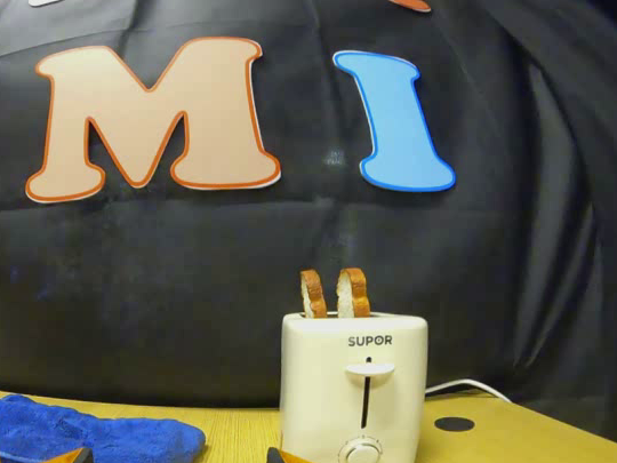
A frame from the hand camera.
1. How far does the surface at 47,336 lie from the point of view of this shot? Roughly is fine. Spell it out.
Four hundred thirty-one millimetres.
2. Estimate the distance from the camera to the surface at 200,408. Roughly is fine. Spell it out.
Four hundred eighty-four millimetres.
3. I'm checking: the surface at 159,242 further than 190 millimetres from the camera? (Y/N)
Y.
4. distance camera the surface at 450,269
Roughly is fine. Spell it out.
Five hundred forty-six millimetres.
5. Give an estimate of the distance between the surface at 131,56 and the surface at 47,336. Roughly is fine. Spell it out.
Five hundred sixty-five millimetres.
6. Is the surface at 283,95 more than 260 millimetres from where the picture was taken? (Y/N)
Y.
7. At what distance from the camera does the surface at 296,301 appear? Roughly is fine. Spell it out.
Five hundred thirteen millimetres.
